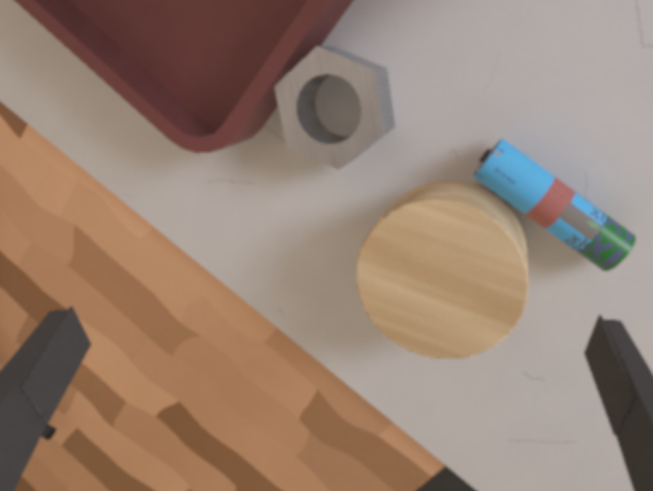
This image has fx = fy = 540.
### Can you tell how far the nut at (305, 115) is from the camera in mm? Reply in plain English.
Maybe 172 mm.

### Which object lies further away from the lens, the battery at (554, 206) or the surface at (192, 263)? Reply in plain English.
The surface at (192, 263), it's more distant.

### Which is nearer to us in this shot, the cylinder at (444, 270) or the surface at (144, 313)? Reply in plain English.
That would be the cylinder at (444, 270).

### Estimate how far from the lens the surface at (297, 138) is. Answer in mm. Reply in plain English.
About 169 mm.

### need distance the cylinder at (444, 270) to the battery at (554, 206)
Answer in mm. Reply in plain English.
About 37 mm, straight-line.

